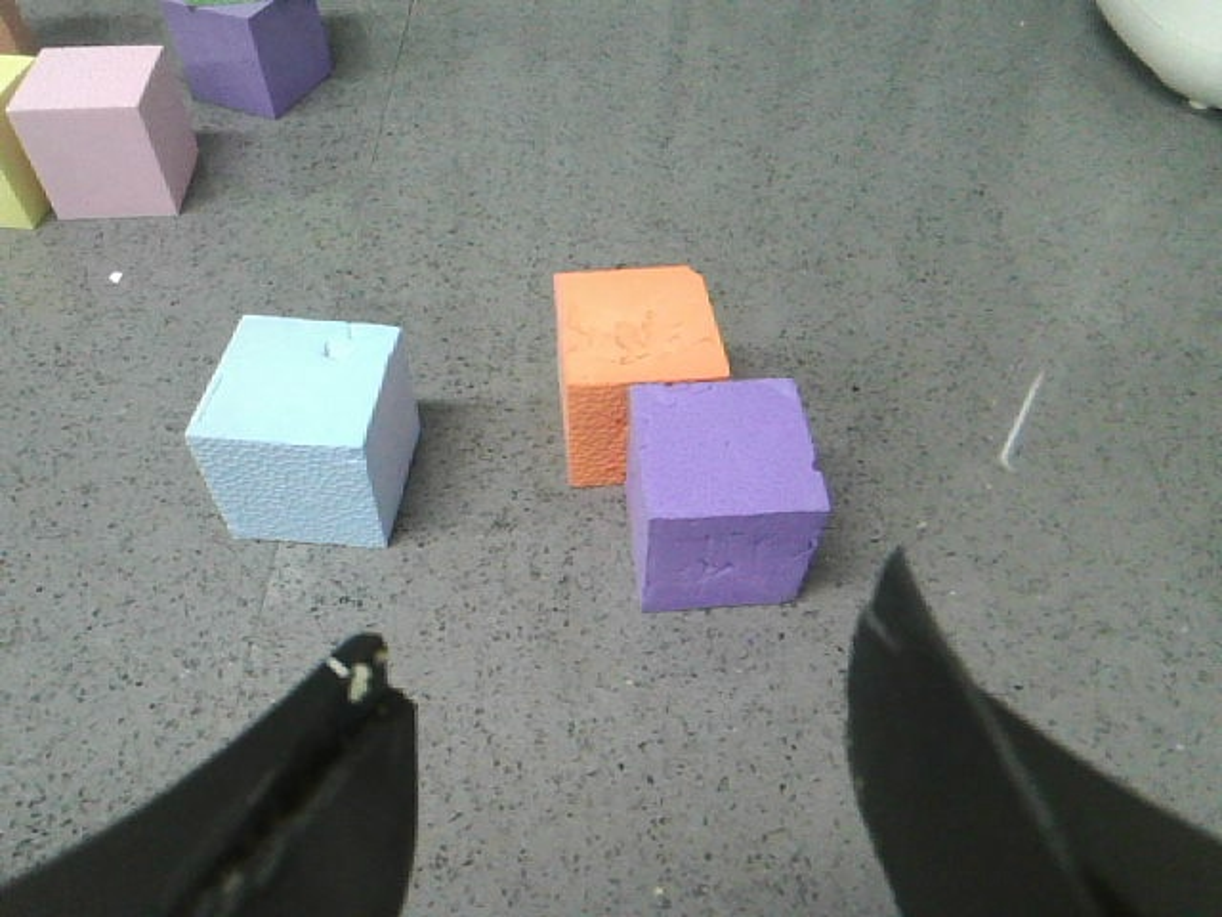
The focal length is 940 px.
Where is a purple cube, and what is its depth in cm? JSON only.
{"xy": [728, 495], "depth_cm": 30.2}
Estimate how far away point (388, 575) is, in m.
0.350
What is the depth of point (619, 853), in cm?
28.7
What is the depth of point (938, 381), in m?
0.420
